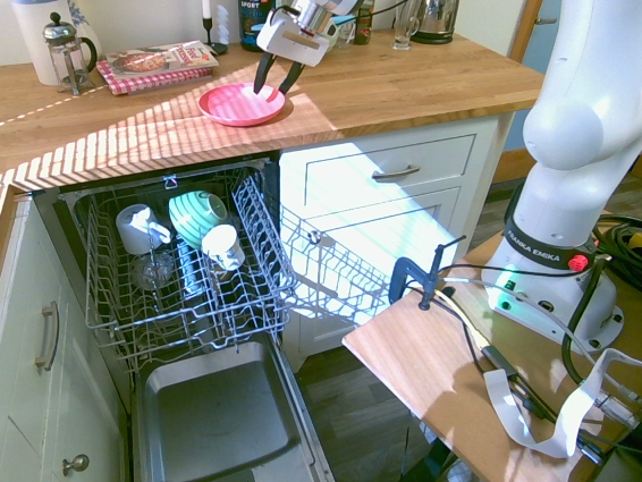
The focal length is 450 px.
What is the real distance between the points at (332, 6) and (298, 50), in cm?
15.5
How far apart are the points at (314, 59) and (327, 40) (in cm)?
5.2
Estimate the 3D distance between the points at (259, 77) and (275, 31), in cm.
11.6
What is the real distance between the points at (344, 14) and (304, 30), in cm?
10.9
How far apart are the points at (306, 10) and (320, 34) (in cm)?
7.9
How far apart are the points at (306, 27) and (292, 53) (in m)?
0.06
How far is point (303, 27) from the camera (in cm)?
94.1
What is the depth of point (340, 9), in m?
0.85
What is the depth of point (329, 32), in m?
0.99
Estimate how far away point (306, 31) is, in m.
0.95
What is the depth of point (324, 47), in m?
1.03
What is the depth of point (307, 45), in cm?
99.3
